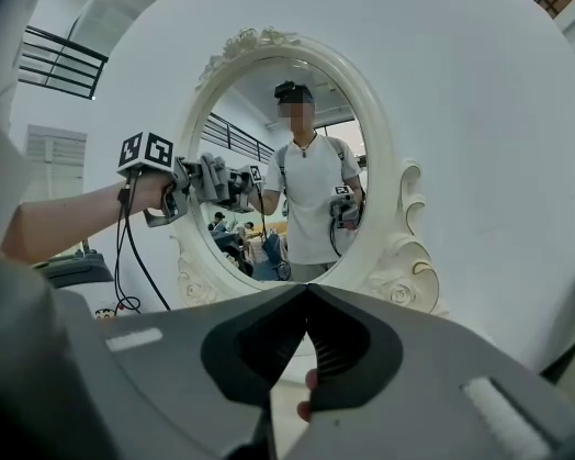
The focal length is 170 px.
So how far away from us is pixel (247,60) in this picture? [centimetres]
Around 29.1 centimetres
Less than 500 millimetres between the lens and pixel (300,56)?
Yes
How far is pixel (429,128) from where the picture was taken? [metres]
Around 0.191 metres
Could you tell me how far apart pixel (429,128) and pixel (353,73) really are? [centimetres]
Around 17.3 centimetres
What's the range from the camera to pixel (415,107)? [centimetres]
Around 18.9 centimetres
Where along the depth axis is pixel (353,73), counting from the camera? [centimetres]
Around 20.5 centimetres
